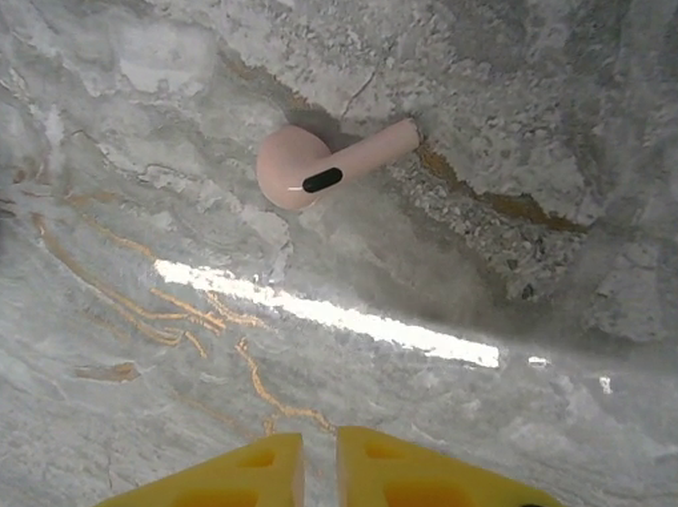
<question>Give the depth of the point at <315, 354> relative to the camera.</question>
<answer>Maybe 12.7 cm.</answer>
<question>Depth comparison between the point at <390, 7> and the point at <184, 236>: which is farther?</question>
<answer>The point at <184, 236> is further.</answer>
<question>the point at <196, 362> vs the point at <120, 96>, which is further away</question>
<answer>The point at <196, 362> lies farther out.</answer>
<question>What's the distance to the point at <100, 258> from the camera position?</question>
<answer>Its depth is about 13.6 cm.</answer>
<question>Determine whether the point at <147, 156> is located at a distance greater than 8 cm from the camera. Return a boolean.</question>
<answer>true</answer>
